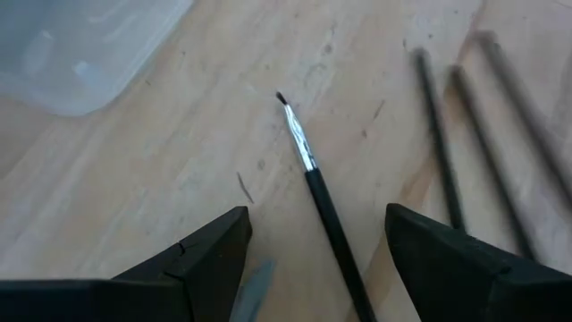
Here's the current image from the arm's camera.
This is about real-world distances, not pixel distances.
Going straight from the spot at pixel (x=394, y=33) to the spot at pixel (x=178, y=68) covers 10 cm.
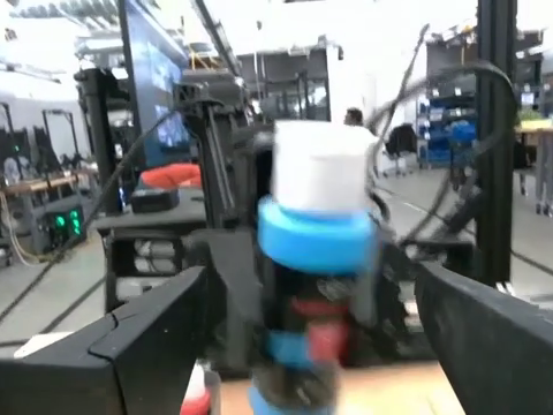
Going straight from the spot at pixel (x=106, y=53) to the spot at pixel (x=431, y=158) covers 471 cm.
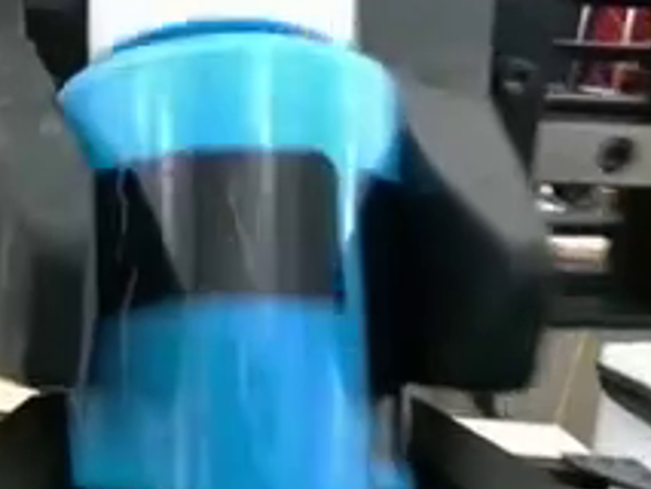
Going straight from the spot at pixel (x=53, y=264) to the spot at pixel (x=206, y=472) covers 2 cm.
